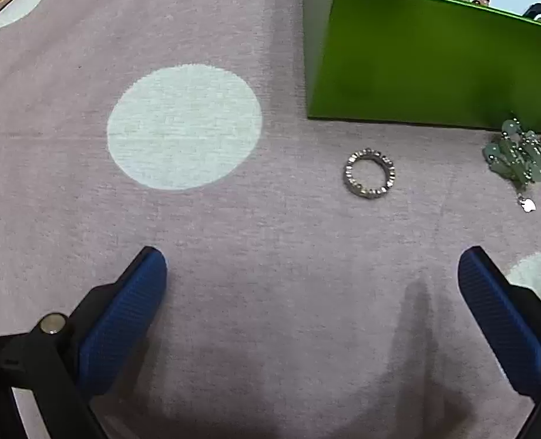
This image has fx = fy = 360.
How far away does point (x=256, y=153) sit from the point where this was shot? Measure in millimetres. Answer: 151 mm
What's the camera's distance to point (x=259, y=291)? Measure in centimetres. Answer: 13.1 cm
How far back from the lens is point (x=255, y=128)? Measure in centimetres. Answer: 15.5 cm
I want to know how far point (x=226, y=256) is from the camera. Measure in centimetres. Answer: 13.5 cm
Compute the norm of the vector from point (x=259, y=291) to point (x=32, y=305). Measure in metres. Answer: 0.094 m
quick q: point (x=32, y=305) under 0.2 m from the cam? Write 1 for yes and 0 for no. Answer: 1
